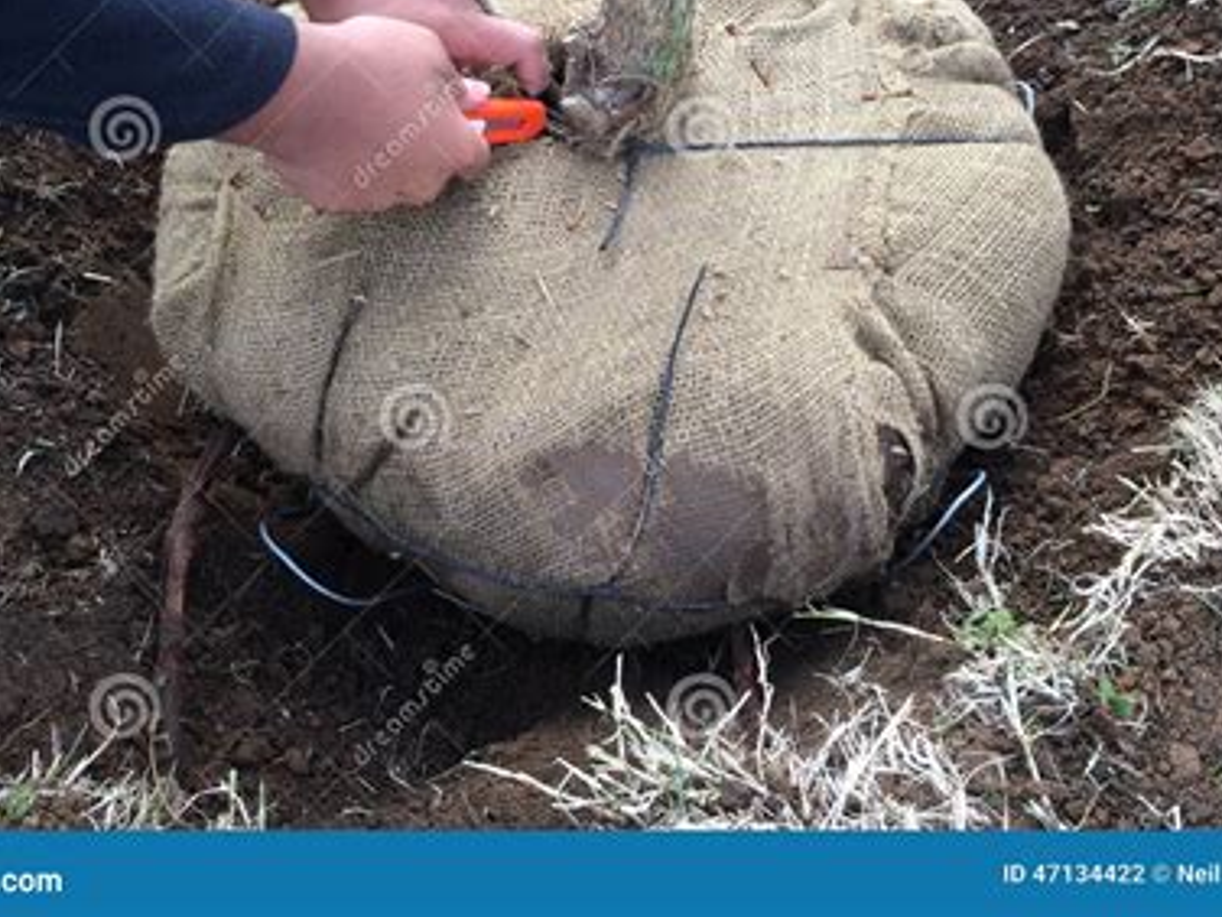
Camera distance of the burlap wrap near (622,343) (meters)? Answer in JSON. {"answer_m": 1.38}
